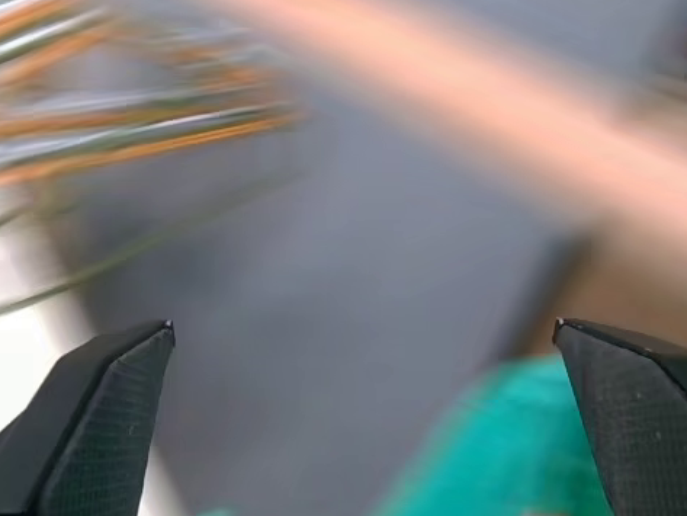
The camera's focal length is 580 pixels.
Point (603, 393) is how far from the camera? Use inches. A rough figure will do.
4 in

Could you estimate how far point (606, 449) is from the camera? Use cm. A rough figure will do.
9 cm

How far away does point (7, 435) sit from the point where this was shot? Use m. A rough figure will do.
0.06 m

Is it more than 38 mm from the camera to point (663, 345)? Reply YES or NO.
YES

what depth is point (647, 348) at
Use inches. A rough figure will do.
3 in

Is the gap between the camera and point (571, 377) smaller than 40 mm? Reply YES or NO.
NO

